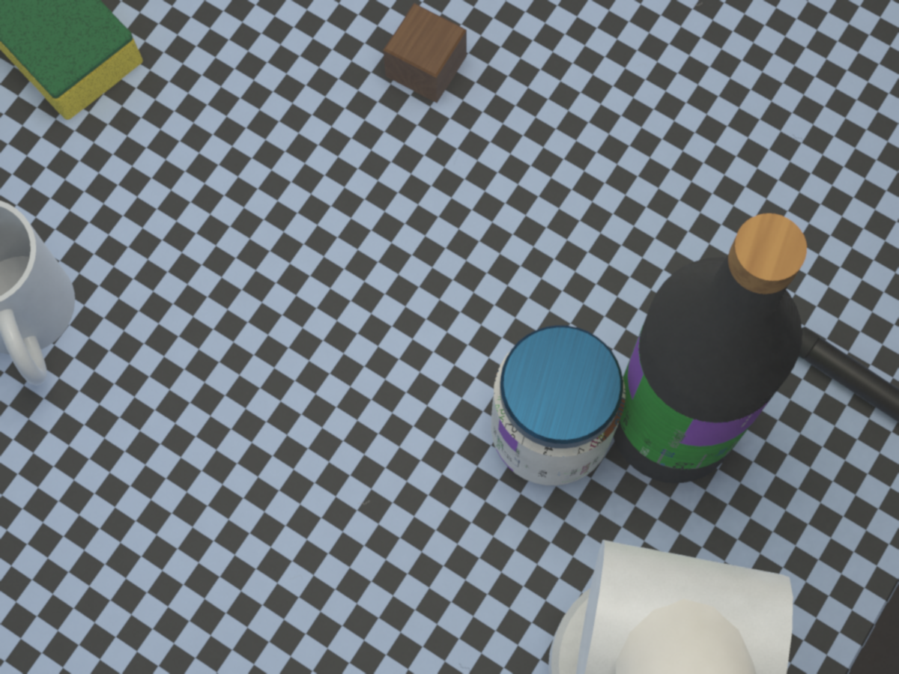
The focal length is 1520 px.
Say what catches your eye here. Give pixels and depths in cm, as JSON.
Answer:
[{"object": "jar", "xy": [557, 404], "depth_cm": 81.8}, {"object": "mug", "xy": [32, 297], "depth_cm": 87.3}]

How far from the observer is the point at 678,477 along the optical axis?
89.3 cm

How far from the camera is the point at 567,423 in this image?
0.815 meters

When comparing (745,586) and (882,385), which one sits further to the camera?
(882,385)

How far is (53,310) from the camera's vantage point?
2.982ft

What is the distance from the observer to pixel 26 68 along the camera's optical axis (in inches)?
37.52

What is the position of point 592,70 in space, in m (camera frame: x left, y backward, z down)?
(-0.094, -0.991, -0.174)

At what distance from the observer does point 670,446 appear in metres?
0.830

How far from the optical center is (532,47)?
3.269 feet

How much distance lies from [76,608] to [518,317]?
31.7 centimetres

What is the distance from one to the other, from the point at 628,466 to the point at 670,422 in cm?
12.7

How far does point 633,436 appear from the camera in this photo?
863 millimetres

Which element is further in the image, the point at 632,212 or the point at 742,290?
the point at 632,212

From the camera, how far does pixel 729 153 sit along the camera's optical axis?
973 millimetres

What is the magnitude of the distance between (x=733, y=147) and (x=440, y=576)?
1.094ft

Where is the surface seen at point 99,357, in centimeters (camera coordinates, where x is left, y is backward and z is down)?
(21.6, -93.5, 1.3)

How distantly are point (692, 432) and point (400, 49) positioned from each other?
0.324 m
